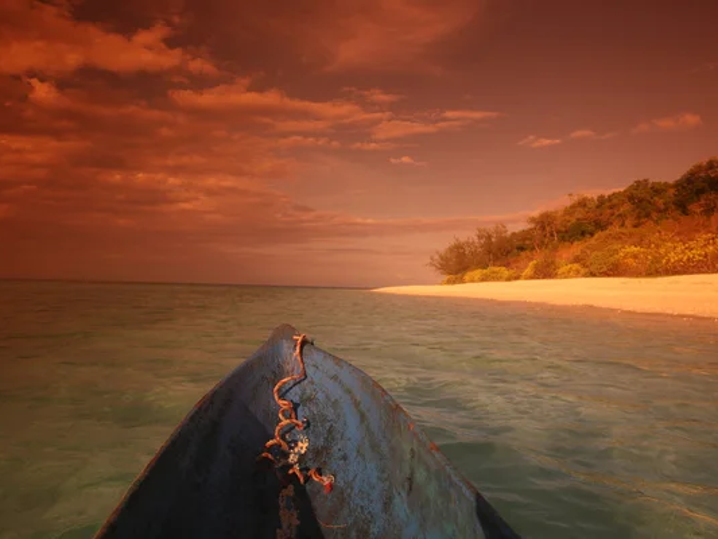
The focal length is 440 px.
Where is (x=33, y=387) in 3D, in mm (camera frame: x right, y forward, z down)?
(-4695, 6303, 1702)

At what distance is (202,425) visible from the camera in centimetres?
250

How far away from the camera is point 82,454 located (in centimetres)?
409

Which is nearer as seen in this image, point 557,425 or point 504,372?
point 557,425

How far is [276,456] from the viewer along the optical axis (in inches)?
109

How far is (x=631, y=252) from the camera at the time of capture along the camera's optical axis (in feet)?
89.2

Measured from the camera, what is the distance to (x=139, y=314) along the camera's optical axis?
1818cm

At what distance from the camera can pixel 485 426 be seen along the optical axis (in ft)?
16.0

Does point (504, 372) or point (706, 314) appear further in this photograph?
point (706, 314)

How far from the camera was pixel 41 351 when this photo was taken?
907 cm

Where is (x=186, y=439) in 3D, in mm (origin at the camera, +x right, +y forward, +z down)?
(-939, 2382, 930)

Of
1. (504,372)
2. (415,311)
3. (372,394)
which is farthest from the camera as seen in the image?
(415,311)

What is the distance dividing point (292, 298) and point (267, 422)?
122ft

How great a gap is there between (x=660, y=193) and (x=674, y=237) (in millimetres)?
10014

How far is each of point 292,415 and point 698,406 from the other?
5333 millimetres

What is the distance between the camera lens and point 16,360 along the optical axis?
809 centimetres

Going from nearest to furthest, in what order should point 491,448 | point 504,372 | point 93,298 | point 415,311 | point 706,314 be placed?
point 491,448 < point 504,372 < point 706,314 < point 415,311 < point 93,298

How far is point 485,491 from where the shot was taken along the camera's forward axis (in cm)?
348

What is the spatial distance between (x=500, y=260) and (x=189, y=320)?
38.0 meters

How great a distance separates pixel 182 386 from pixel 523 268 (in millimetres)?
39817

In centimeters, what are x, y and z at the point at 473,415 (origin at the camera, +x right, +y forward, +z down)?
(138, 526, 176)

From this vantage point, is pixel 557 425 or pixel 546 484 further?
pixel 557 425

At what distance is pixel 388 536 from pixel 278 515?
68cm
